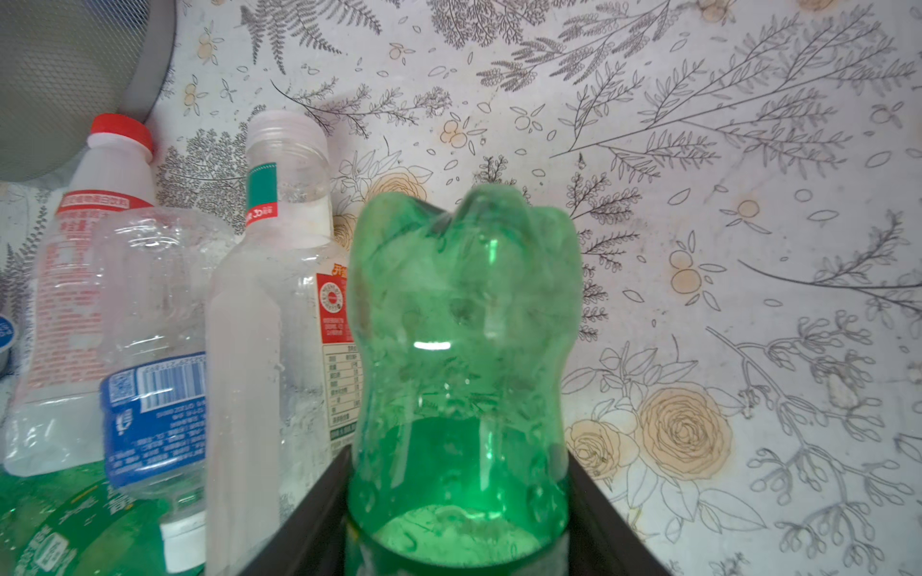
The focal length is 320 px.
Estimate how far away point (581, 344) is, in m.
0.162
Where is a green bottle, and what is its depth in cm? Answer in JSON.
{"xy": [75, 529], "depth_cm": 15.3}
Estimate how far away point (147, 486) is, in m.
0.141
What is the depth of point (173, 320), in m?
0.155
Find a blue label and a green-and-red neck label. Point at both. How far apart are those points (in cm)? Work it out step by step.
Blue label: pixel (151, 397), depth ≈ 14.2 cm
Green-and-red neck label: pixel (260, 181), depth ≈ 15.7 cm
Difference across the image ≈ 10.1 cm
Depth difference = 15.7 − 14.2 = 1.5 cm
Total distance = √(difference across the image² + depth difference²) = √(10.1² + 1.5²) = 10.2 cm
